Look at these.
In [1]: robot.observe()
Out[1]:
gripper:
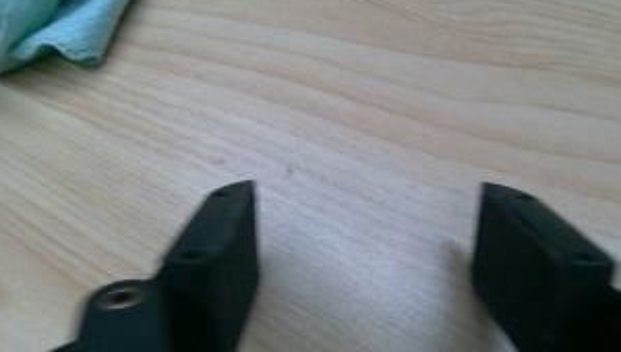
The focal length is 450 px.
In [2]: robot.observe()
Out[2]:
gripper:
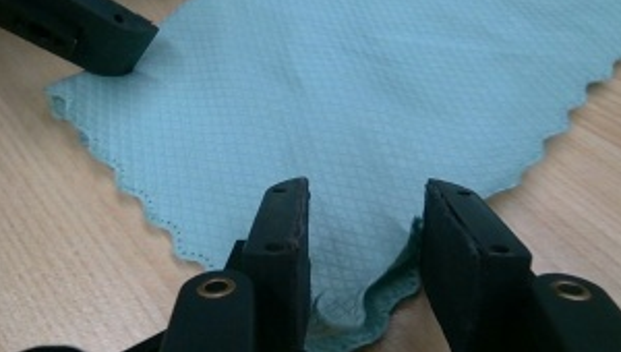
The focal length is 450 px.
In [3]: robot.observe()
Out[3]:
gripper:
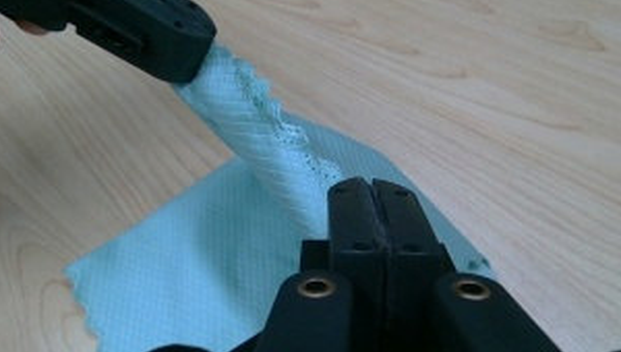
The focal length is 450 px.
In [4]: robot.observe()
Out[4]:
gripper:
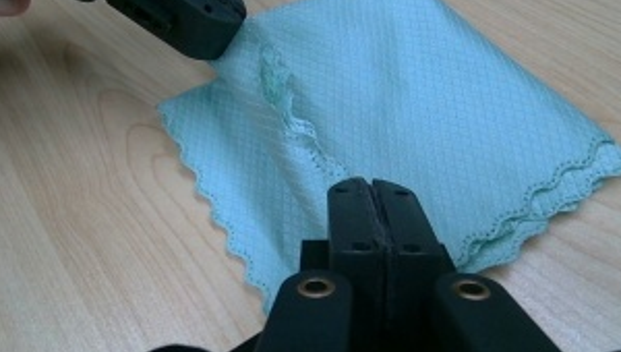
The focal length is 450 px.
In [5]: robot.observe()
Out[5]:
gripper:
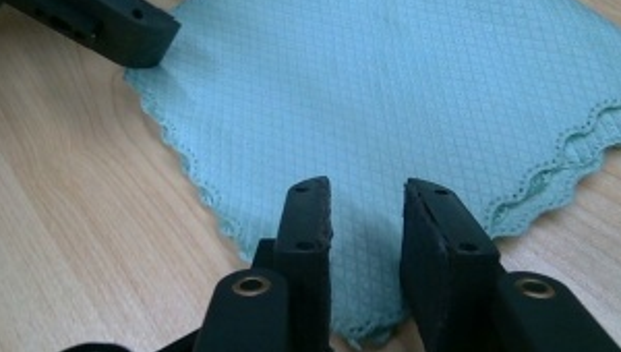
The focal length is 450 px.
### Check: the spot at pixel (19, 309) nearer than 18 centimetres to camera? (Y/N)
Y.

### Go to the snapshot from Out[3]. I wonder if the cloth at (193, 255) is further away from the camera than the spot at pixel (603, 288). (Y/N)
Y.

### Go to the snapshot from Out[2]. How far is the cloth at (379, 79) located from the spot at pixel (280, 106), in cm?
Approx. 3.5 centimetres.

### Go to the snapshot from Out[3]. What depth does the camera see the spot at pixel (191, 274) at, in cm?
Approx. 19.5 centimetres.

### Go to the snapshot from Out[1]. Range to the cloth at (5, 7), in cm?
Approx. 13.4 centimetres.

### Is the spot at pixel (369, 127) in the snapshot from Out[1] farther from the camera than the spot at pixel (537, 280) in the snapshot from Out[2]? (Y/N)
Y.

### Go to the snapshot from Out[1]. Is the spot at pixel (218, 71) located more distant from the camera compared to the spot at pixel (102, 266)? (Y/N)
Y.

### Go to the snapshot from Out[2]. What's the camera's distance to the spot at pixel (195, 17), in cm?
Approx. 16.1 centimetres.

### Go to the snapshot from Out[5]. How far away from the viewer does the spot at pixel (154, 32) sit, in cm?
Approx. 13.3 centimetres.

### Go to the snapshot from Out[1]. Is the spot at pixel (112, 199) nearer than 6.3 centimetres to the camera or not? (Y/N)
N.

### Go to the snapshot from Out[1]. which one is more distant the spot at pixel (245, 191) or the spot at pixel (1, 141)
The spot at pixel (1, 141).

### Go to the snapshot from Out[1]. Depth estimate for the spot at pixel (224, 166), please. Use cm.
Approx. 12.4 centimetres.

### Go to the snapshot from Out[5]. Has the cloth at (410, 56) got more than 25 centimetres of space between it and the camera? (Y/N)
N.

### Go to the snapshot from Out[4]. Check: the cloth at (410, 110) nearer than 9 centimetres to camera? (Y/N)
N.

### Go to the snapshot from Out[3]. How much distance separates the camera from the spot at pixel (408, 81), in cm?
Approx. 25.0 centimetres.

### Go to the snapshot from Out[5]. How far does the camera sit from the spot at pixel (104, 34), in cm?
Approx. 13.6 centimetres.

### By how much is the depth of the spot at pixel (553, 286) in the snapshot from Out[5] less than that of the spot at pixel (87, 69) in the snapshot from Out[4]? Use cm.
15.0 centimetres.

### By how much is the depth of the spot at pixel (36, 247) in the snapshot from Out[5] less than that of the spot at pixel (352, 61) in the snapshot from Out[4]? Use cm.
3.8 centimetres.

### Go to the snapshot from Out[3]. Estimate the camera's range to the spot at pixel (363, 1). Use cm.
Approx. 30.7 centimetres.

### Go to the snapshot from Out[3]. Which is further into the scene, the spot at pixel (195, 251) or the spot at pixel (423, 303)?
The spot at pixel (195, 251).

